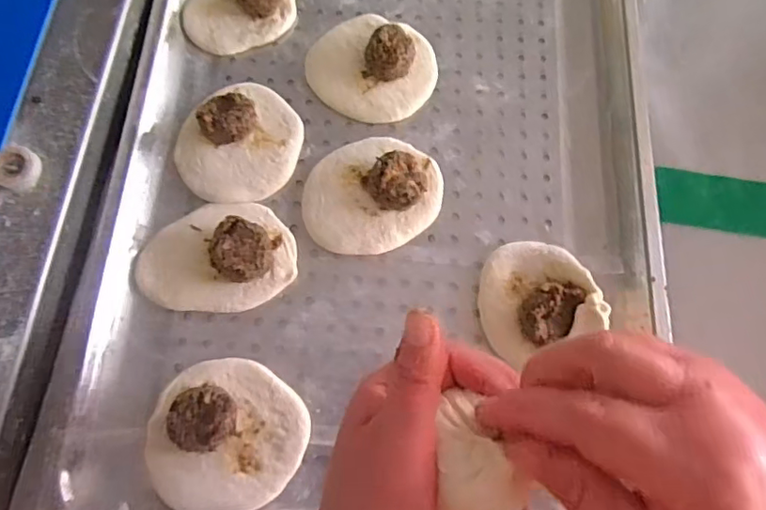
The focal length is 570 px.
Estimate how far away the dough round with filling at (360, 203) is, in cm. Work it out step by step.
Edge pixels: (302, 194), (443, 194)
Real size ≈ 10.3 cm
Size in pixels = 443 − 302 = 141 px
Distance = focal length × real size ÷ size in pixels = 570 × 10.3 ÷ 141 = 41.6 cm
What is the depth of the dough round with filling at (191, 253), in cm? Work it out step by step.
Edge pixels: (134, 263), (297, 263)
Real size ≈ 11.4 cm
Size in pixels = 297 − 134 = 163 px
Distance = focal length × real size ÷ size in pixels = 570 × 11.4 ÷ 163 = 39.9 cm
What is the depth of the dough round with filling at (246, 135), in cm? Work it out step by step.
Edge pixels: (175, 142), (304, 142)
Real size ≈ 9.6 cm
Size in pixels = 304 − 175 = 129 px
Distance = focal length × real size ÷ size in pixels = 570 × 9.6 ÷ 129 = 42.4 cm
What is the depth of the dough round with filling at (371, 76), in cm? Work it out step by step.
Edge pixels: (304, 69), (438, 69)
Real size ≈ 10.6 cm
Size in pixels = 438 − 304 = 134 px
Distance = focal length × real size ÷ size in pixels = 570 × 10.6 ÷ 134 = 45.1 cm
